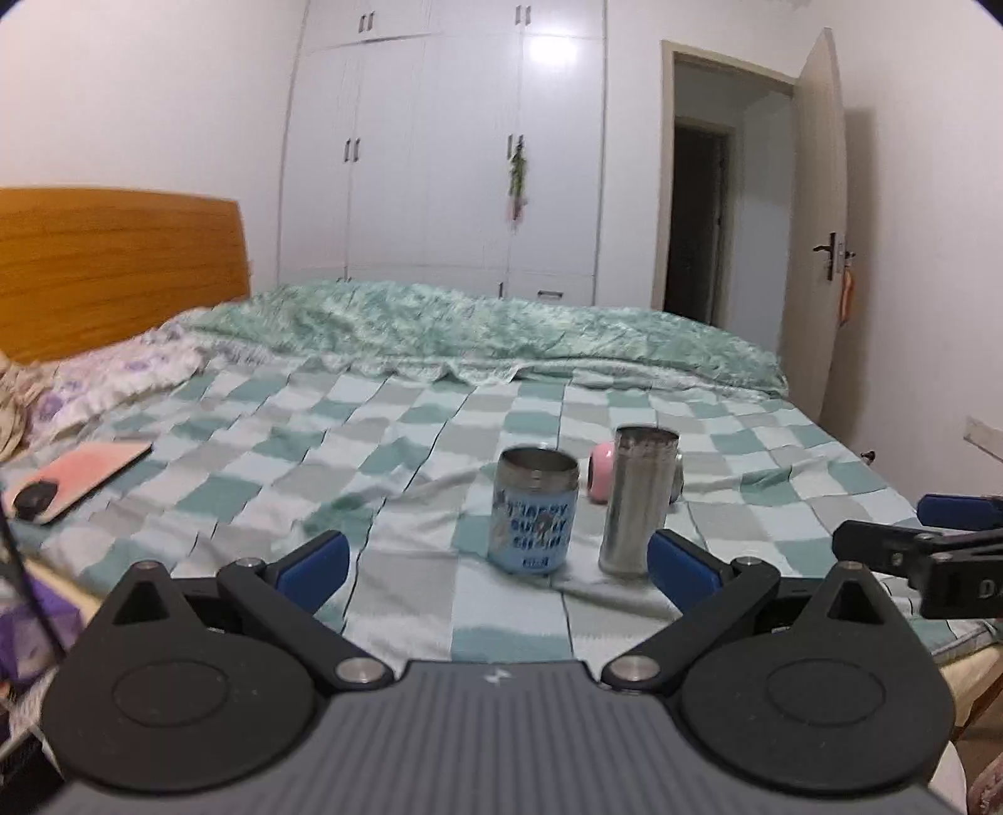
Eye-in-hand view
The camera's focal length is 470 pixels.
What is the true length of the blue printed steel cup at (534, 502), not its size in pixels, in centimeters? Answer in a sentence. The true length of the blue printed steel cup at (534, 502), not its pixel size, is 12.4 centimeters.
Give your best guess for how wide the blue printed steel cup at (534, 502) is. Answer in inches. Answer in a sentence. The blue printed steel cup at (534, 502) measures 2.9 inches across.
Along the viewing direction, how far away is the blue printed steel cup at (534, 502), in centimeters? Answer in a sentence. The blue printed steel cup at (534, 502) sits 40.6 centimeters from the camera.
